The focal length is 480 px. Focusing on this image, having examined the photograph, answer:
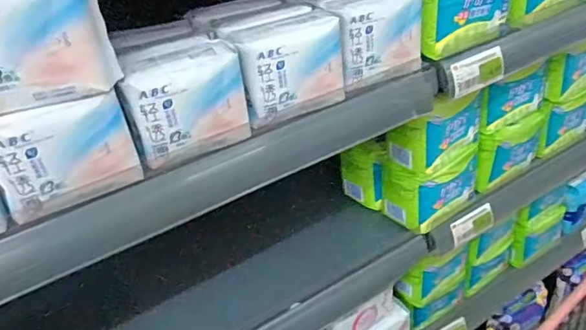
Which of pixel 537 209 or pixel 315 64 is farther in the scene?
pixel 537 209

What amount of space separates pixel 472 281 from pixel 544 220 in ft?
0.591

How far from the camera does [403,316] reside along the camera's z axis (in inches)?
29.54

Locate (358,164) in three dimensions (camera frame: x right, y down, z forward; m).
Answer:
(0.093, -0.001, 0.684)

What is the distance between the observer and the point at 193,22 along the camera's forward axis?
476 mm

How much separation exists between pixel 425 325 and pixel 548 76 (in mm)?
436

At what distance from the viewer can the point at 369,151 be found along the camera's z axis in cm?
66.4

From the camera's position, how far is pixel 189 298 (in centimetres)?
62.1

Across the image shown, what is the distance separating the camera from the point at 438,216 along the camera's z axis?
2.173 feet

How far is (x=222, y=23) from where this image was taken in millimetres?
459

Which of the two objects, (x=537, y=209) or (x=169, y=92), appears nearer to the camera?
(x=169, y=92)

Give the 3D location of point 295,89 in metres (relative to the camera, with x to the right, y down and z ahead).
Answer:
(0.003, -0.070, 0.443)

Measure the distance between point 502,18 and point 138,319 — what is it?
1.883ft

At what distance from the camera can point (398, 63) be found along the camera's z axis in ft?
1.620

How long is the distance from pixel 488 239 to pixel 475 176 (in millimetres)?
168

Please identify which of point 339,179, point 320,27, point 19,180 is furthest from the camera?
point 339,179

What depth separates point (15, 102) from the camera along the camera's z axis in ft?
1.077

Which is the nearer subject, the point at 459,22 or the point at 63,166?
the point at 63,166

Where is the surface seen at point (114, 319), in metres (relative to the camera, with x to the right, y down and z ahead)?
(-0.223, 0.193, 0.594)

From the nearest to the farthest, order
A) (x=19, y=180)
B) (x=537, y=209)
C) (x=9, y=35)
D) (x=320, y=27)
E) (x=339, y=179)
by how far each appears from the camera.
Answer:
(x=9, y=35) → (x=19, y=180) → (x=320, y=27) → (x=339, y=179) → (x=537, y=209)

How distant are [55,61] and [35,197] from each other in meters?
0.108

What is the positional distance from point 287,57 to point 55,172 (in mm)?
211

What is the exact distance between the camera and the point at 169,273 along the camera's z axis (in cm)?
62.6
